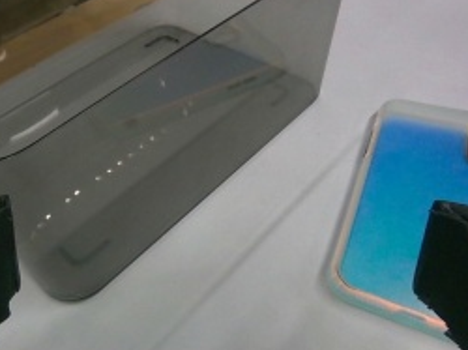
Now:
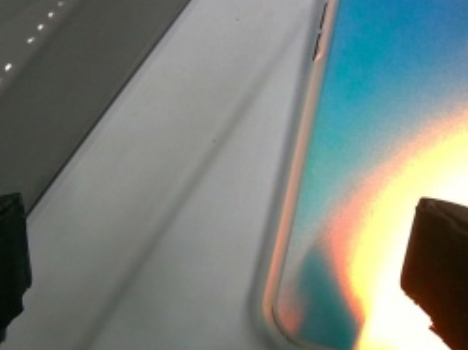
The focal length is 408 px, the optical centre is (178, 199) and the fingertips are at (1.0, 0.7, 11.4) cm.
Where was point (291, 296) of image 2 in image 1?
[348, 267]
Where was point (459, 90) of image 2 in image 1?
[452, 184]
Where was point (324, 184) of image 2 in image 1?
[369, 218]
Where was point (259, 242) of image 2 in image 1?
[328, 244]
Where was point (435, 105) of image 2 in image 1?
[437, 189]
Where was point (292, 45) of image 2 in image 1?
[351, 150]
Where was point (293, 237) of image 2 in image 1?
[350, 239]
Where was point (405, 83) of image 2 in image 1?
[419, 176]
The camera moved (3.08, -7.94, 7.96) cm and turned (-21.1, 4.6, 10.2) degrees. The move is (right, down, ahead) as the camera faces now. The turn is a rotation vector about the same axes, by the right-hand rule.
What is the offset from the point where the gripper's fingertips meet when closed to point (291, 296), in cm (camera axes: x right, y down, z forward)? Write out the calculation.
In image 1: (348, 267)
Lens distortion: small
With the camera's turn undone = (348, 267) rotated by (21.1, -4.6, -10.2) degrees = (309, 88)
Shift in y = 88 - 296 = -208 px
Pixels from centre = 88 - 199 = -111 px
Depth = (focal length × move down - pixels from centre × move ahead) / shift = (408 × (-7.94) - (-111) × 7.96) / (-208) = (-3239.52 - (-883.56)) / (-208) = -2355.96 / (-208) = 11.3 cm
Right of the camera = (x - centre x) × depth / focal length = (291 - 178) × 11.3 / 408 = 3.1 cm
Down from the camera = (y - centre y) × depth / focal length = (296 - 199) × 11.3 / 408 = 2.7 cm
From the fingertips = (right, down, depth) - fingertips = (3.1, 2.7, 11.3) - (1.0, 0.7, 11.4) = (2.1, 2.0, -0.1) cm
Between the fingers? no
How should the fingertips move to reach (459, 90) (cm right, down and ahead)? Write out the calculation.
In image 1: (452, 184)
Lens distortion: small
With the camera's turn undone = (452, 184) rotated by (21.1, -4.6, -10.2) degrees = (412, -21)
Shift in y = -21 - 90 = -111 px
Pixels from centre = -21 - 199 = -220 px
Depth = (focal length × move down - pixels from centre × move ahead) / shift = (408 × (-7.94) - (-220) × 7.96) / (-111) = (-3239.52 - (-1751.2)) / (-111) = -1488.32 / (-111) = 13.4 cm
Right of the camera ≈ 9.4 cm
Down from the camera ≈ -3.6 cm
From the fingertips = (right, down, depth) - fingertips = (9.4, -3.6, 13.4) - (1.0, 0.7, 11.4) = (8.4, -4.3, 2.0) cm
Between the fingers? no
